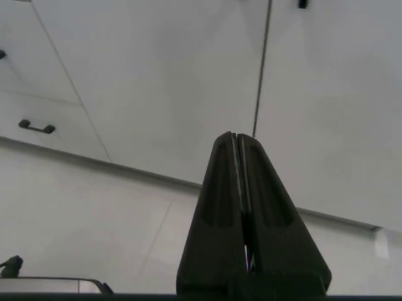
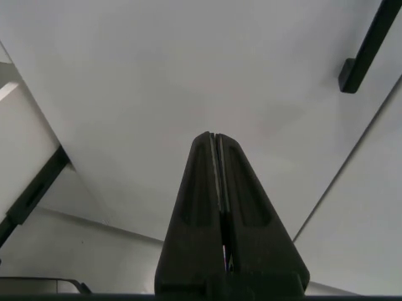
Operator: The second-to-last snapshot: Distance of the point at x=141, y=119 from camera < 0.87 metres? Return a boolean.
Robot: True
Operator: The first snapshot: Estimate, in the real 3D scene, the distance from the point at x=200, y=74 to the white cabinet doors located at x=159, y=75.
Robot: 0.078 metres.
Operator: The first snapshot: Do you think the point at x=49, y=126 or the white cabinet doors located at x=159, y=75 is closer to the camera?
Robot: The white cabinet doors located at x=159, y=75.
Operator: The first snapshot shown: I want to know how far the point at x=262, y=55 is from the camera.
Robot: 0.408 metres.
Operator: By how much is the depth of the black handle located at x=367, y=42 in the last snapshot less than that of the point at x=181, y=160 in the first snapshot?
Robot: 0.489 metres.
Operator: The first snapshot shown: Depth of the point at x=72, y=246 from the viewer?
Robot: 0.742 metres.
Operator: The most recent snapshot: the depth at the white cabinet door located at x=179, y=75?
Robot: 0.274 metres.
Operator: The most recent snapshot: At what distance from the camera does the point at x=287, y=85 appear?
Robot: 0.255 metres.
